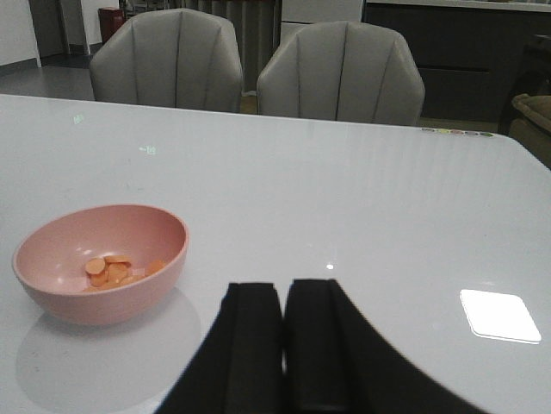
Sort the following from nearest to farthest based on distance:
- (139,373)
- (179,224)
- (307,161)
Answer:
(139,373) → (179,224) → (307,161)

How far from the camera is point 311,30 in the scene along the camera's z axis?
4.132 feet

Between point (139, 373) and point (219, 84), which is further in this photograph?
point (219, 84)

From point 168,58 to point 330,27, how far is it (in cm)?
51.8

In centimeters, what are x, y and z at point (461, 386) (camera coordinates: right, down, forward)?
(13.5, 13.6, 30.6)

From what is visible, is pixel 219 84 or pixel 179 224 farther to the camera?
pixel 219 84

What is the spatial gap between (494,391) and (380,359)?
0.284 meters

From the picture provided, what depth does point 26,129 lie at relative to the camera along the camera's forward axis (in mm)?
763

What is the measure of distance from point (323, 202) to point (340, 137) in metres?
0.273

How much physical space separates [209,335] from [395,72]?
120.9 centimetres

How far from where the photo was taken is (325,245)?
1.518ft

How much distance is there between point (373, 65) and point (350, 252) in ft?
2.997

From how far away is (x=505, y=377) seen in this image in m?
0.315

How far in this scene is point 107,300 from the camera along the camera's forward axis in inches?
11.71

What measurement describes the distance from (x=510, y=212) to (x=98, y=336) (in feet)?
1.636

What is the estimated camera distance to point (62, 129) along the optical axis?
0.770 meters

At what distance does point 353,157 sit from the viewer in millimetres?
705

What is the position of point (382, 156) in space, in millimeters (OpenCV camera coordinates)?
(183, -67, 709)

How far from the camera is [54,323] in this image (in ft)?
1.129

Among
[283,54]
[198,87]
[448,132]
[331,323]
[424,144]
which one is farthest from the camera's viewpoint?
[198,87]

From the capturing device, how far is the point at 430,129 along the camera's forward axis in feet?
2.788

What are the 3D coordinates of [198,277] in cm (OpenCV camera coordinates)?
(-7.1, 7.6, 40.4)

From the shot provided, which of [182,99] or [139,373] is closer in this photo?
[139,373]
